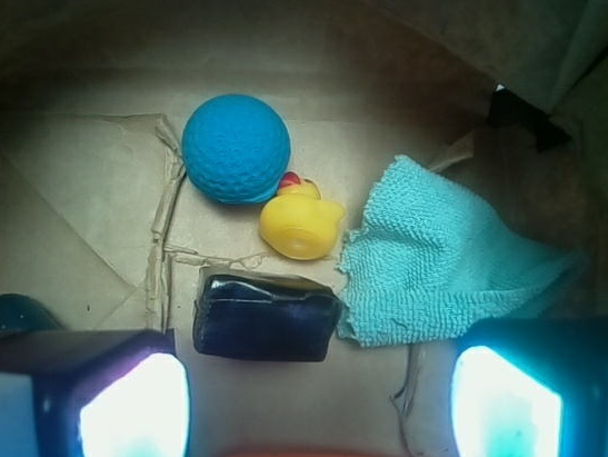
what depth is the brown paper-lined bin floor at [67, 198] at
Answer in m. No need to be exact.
I'd estimate 0.14 m.
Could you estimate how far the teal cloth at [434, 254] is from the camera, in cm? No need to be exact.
14 cm, roughly.
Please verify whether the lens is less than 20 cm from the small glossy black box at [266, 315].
Yep.
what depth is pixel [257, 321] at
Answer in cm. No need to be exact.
Roughly 11 cm.
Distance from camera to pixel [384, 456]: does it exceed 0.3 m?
Nope.
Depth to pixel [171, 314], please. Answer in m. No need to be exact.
0.14 m or so.
